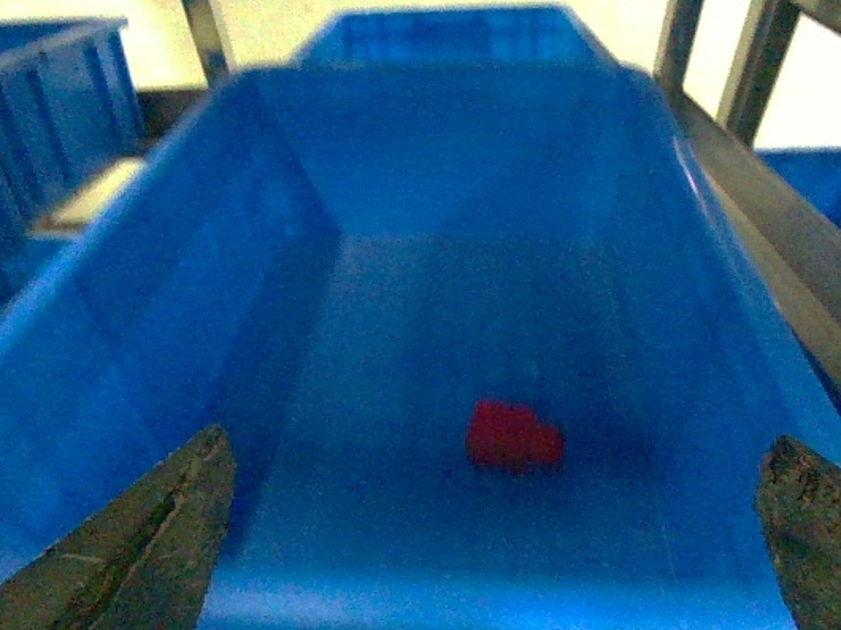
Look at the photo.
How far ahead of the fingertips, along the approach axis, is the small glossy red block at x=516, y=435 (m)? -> It's 0.230 meters.
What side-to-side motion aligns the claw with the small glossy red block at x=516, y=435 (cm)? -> I'd say 4.1 centimeters right.
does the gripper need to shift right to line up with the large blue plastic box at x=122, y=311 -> no
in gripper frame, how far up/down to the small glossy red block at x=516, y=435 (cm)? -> Move the gripper 19.7 centimeters down.
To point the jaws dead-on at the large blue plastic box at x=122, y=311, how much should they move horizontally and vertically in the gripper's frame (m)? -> Go 0.173 meters left and 0.097 meters down.
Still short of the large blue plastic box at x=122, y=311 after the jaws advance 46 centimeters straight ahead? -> no
